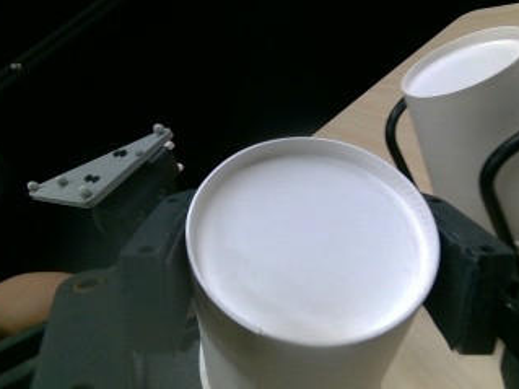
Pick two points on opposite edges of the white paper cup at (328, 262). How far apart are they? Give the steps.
Physical size ~ 5.2 cm
Endpoints: (191, 262), (436, 262)
Size in pixels = 436 - 191 = 245 px
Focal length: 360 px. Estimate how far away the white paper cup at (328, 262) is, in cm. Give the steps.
Depth = focal length * physical size / size in pixels = 360 * 5.2 / 245 = 7.6 cm
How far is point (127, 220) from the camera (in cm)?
20.2
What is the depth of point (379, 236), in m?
0.082
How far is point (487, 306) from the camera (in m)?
0.071
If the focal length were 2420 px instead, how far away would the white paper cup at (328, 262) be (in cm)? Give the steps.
Depth = focal length * physical size / size in pixels = 2420 * 5.2 / 245 = 51.4 cm
